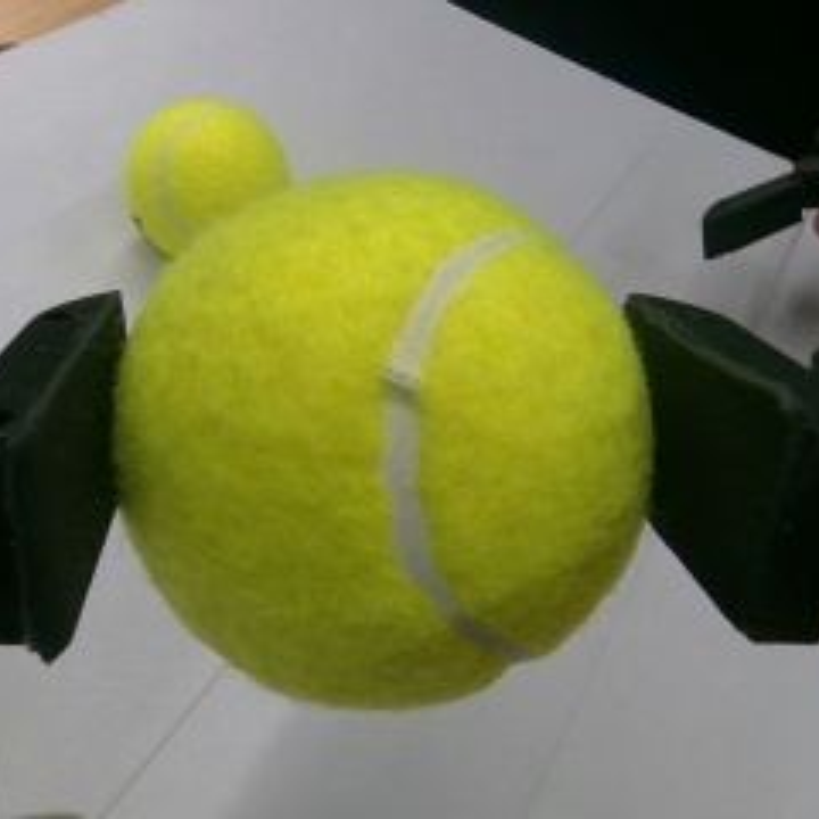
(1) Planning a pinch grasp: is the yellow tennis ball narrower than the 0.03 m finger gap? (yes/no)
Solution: No.
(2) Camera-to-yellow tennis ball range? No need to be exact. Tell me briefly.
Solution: Maybe 0.08 m.
